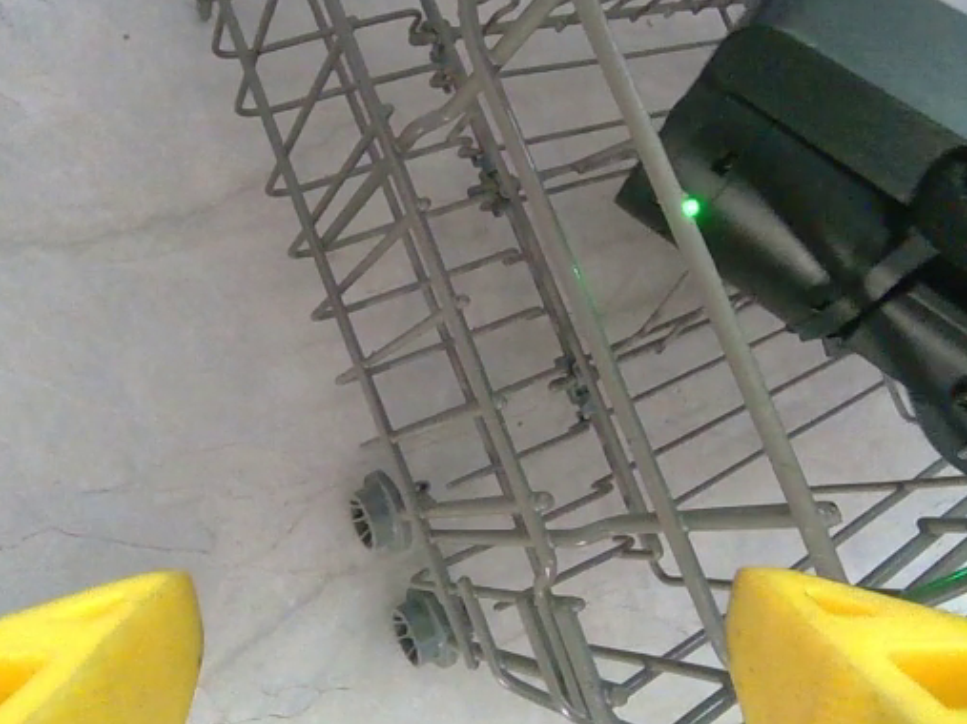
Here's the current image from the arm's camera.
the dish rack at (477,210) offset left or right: right: 0.012 m
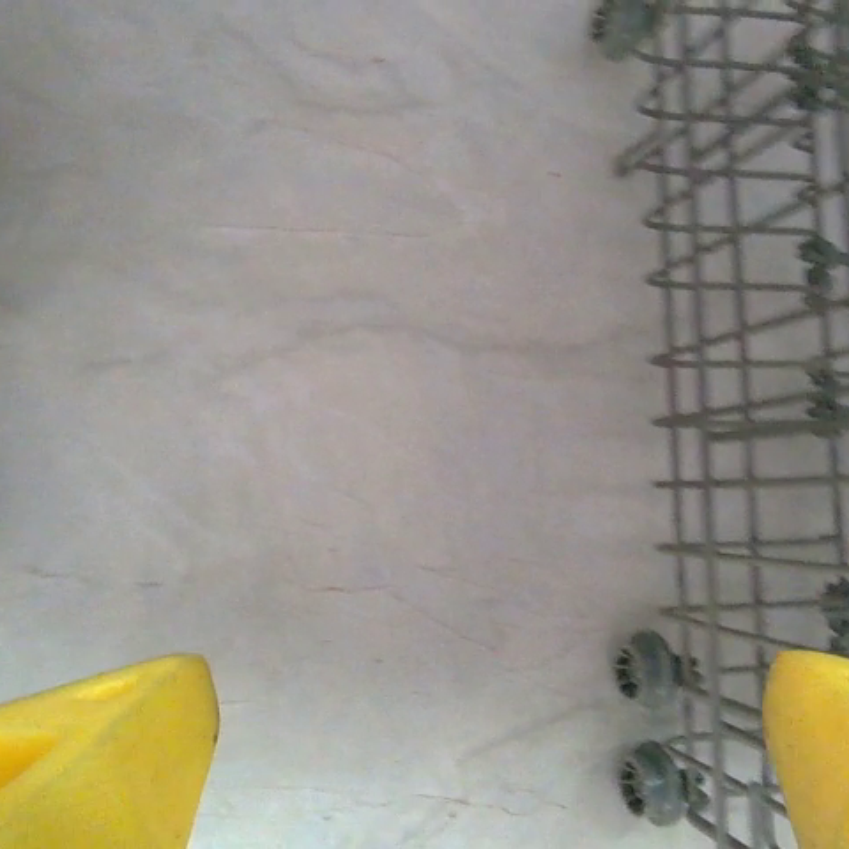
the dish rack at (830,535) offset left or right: right: 0.202 m
